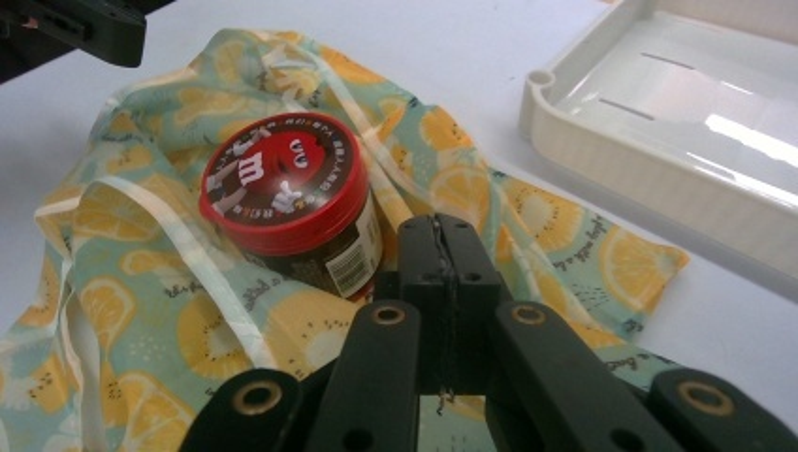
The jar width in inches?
2.9 inches

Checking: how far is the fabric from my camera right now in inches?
6.5 inches

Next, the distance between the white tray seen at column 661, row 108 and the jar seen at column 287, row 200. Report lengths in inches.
9.7 inches

